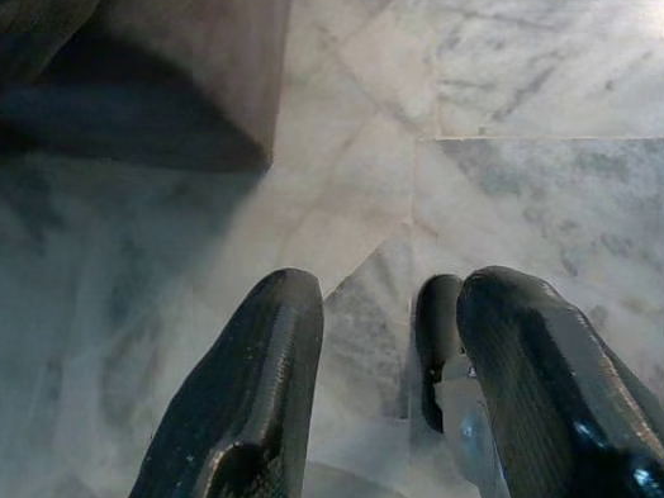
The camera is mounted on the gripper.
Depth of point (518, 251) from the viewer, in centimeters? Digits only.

64.1

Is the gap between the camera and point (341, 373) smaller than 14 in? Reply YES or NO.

NO

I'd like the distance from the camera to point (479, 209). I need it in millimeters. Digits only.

648

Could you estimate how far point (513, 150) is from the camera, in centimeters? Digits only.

64.3

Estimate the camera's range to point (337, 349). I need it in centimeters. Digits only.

66.9

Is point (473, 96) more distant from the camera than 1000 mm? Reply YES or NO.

NO

